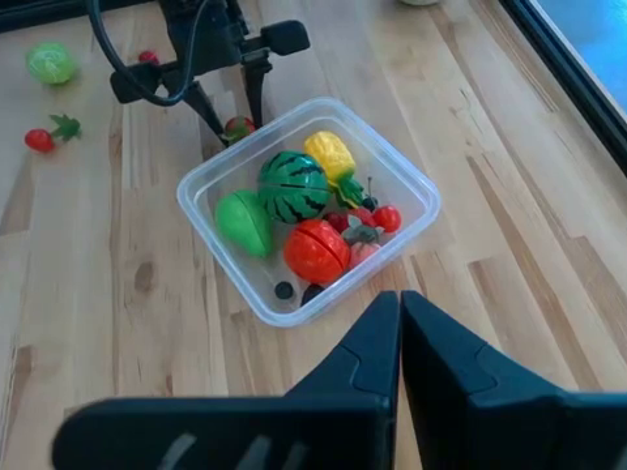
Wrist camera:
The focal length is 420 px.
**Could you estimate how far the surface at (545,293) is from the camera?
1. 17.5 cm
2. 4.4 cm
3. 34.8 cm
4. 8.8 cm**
3

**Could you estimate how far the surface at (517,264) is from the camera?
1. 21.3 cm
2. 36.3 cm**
2

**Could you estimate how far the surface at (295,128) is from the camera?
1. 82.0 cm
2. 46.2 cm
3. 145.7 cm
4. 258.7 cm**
2

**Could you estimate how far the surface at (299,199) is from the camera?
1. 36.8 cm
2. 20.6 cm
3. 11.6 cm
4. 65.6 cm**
1

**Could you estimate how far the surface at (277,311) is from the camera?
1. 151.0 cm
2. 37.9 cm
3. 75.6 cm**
2

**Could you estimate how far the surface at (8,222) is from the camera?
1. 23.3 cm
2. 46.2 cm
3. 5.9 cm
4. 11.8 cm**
2

